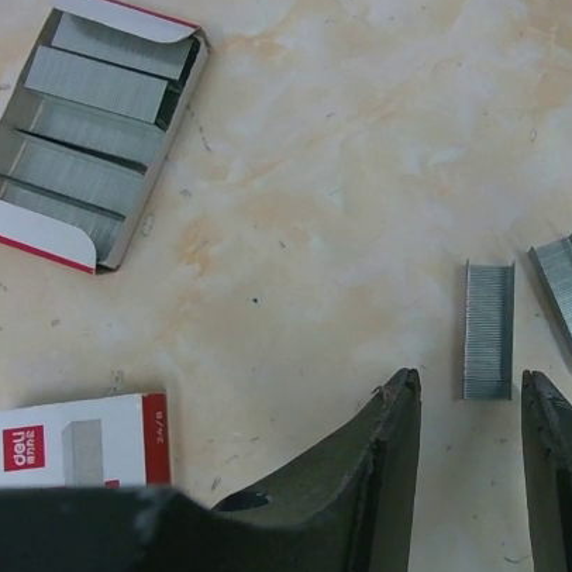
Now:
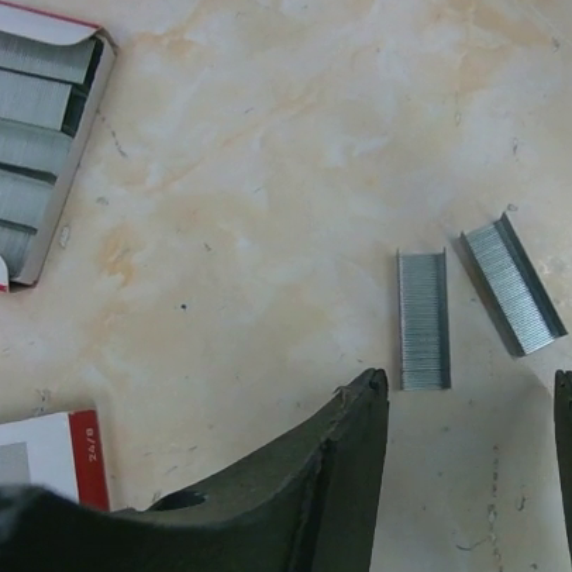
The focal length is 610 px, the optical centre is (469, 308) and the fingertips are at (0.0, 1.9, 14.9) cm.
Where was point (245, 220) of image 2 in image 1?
[320, 221]
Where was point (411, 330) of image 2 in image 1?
[474, 340]
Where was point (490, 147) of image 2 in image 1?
[564, 165]
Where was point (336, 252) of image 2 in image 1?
[406, 258]
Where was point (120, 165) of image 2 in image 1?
[205, 160]
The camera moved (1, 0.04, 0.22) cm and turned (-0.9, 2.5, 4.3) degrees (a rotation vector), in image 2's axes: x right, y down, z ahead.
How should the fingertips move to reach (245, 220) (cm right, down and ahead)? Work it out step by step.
In image 1: (320, 221)
Lens distortion: small
Corrected for the turn = (320, 221) rotated by (0.9, -2.5, -4.3) degrees = (285, 223)
Parallax in x = 285 - 245 = 40 px
Pixels from centre = 285 - 469 = -184 px
Depth = (focal length × move right - pixels from centre × move ahead) / parallax = (610 × 1 - (-184) × 0.22) / 40 = (610 - (-40.48)) / 40 = 650.48 / 40 = 16.3 cm
Right of the camera = (x - centre x) × depth / focal length = (245 - 469) × 16.3 / 610 = -6.0 cm
Down from the camera = (y - centre y) × depth / focal length = (220 - 308) × 16.3 / 610 = -2.4 cm
From the fingertips = (right, down, depth) - fingertips = (-6.0, -2.4, 16.3) - (0.0, 1.9, 14.9) = (-6.0, -4.3, 1.4) cm
Between the fingers? no
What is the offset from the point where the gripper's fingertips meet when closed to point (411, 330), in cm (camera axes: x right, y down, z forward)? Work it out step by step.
In image 1: (474, 340)
Lens distortion: small
Corrected for the turn = (474, 340) rotated by (0.9, -2.5, -4.3) degrees = (449, 331)
Parallax in x = 449 - 411 = 38 px
Pixels from centre = 449 - 469 = -20 px
Depth = (focal length × move right - pixels from centre × move ahead) / parallax = (610 × 1 - (-20) × 0.22) / 38 = (610 - (-4.4)) / 38 = 614.4 / 38 = 16.2 cm
Right of the camera = (x - centre x) × depth / focal length = (411 - 469) × 16.2 / 610 = -1.5 cm
Down from the camera = (y - centre y) × depth / focal length = (330 - 308) × 16.2 / 610 = 0.6 cm
From the fingertips = (right, down, depth) - fingertips = (-1.5, 0.6, 16.2) - (0.0, 1.9, 14.9) = (-1.5, -1.3, 1.3) cm
Between the fingers? no
